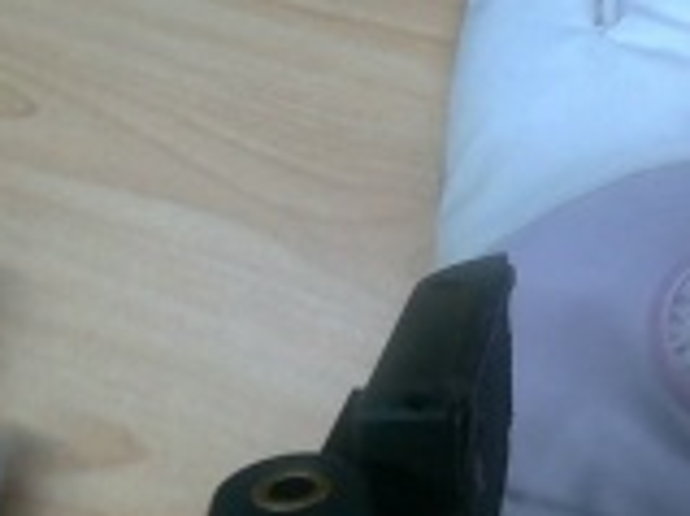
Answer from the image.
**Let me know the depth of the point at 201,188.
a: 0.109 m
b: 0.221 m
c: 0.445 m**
b: 0.221 m

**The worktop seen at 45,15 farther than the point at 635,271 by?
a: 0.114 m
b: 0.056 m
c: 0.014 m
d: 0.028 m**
a: 0.114 m

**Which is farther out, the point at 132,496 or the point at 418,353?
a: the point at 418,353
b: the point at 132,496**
b: the point at 132,496

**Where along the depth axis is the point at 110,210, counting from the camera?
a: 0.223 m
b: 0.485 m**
a: 0.223 m

